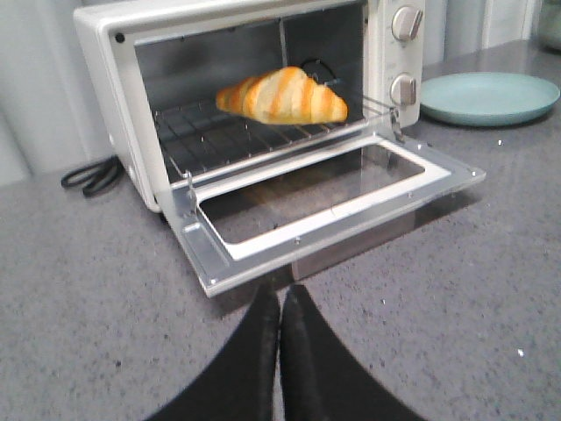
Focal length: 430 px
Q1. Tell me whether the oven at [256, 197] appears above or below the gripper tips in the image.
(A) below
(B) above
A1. B

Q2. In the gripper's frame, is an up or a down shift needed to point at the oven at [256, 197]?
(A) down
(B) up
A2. A

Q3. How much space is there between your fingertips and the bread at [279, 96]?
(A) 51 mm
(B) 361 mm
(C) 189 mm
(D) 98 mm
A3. B

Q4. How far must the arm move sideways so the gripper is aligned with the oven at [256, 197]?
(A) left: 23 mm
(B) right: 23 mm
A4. A

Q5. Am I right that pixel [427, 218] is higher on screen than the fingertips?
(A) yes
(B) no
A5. A

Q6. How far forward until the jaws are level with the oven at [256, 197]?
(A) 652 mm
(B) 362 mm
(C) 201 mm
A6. B

